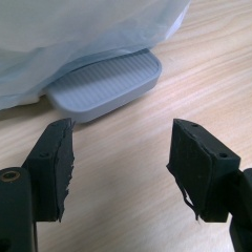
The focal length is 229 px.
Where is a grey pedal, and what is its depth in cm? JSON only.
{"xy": [106, 89], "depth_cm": 12.3}
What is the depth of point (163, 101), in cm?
16.4
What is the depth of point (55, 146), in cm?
7.8
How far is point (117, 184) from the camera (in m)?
0.129
